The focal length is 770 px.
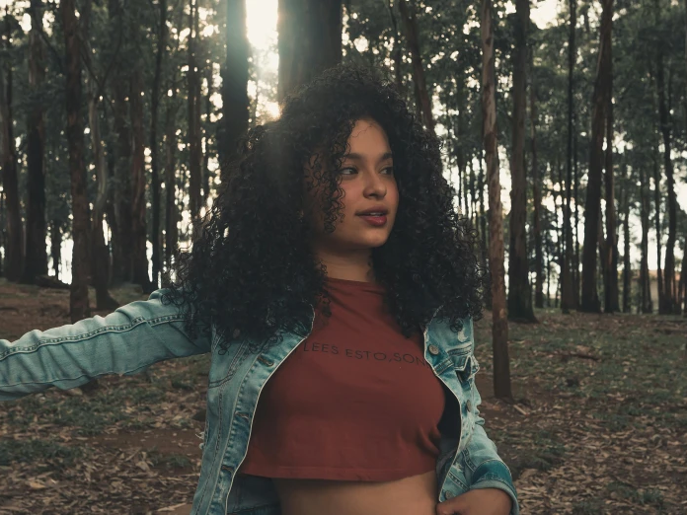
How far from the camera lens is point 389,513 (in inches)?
86.1

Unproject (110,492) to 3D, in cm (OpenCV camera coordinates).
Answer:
(-189, 190, 623)

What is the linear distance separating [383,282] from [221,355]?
1.90ft

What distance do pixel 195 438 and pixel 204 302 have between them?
6475 mm

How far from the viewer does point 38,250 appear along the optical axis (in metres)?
23.5

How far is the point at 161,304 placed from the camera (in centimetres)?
224

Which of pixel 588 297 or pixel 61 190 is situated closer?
pixel 588 297

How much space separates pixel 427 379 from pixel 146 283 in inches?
930

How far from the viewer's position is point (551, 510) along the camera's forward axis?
257 inches

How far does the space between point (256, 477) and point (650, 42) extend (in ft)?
90.1

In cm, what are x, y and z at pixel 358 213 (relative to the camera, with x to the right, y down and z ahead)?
(5, -14, 237)

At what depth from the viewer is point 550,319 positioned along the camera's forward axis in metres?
22.1

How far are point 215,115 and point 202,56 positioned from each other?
6.92 meters

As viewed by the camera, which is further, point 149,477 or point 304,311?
point 149,477

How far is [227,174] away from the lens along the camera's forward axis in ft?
9.20

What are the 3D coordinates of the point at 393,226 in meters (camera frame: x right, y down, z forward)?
(0.17, -0.11, 2.63)

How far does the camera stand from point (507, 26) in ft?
68.1

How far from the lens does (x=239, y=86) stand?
1053cm

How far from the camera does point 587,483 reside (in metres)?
7.31

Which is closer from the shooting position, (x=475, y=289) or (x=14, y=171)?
(x=475, y=289)

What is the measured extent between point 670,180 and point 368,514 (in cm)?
2716

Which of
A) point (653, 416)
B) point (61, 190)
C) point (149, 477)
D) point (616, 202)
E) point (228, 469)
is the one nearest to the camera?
point (228, 469)

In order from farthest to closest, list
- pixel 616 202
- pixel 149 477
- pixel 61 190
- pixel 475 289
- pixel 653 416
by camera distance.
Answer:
1. pixel 616 202
2. pixel 61 190
3. pixel 653 416
4. pixel 149 477
5. pixel 475 289
